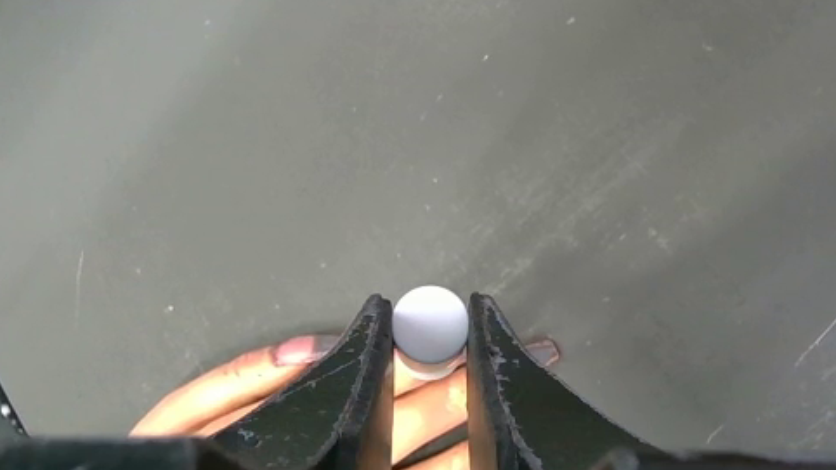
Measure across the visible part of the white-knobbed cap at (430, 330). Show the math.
True size ≈ 1.8 cm
Edges: (430, 287), (430, 377)
Size in pixels = 377 − 287 = 90 px
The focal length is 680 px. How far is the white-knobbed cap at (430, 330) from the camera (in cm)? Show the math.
Depth = focal length × true size ÷ size in pixels = 680 × 1.8 ÷ 90 = 13.6 cm
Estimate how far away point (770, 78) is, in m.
0.18
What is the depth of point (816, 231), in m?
0.17
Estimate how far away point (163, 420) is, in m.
0.23
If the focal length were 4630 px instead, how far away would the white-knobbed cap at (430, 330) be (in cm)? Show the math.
Depth = focal length × true size ÷ size in pixels = 4630 × 1.8 ÷ 90 = 92.6 cm
